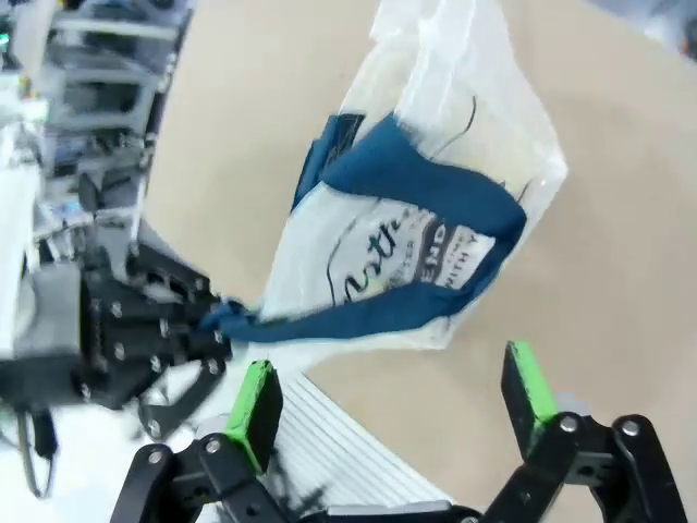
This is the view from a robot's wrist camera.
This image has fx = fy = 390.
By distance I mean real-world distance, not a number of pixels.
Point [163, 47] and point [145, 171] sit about 81.4 cm from each other.
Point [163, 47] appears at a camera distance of 202.2 cm.
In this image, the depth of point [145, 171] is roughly 218.7 cm.
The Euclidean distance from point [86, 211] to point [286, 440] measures 210.0 cm.
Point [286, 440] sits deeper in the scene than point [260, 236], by 33.1 cm.
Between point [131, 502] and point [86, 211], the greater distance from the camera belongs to point [86, 211].
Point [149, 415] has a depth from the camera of 17.2 cm.
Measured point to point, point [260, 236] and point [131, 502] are 51.8 cm apart.
